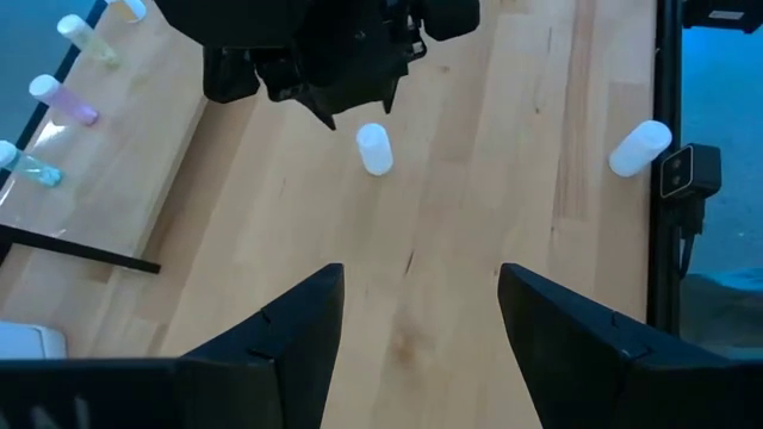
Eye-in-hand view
Putting the white cap seen at x=43, y=87 and the small bottle seen at x=372, y=137 in a lunchbox without changing their sideways order in the image, on which side does the white cap seen at x=43, y=87 end up: left or right?
Answer: left
After the small bottle seen at x=372, y=137 and the white cap seen at x=43, y=87 trade places, the small bottle seen at x=372, y=137 ends up on which side of where it started in the image, right or left?
Answer: left
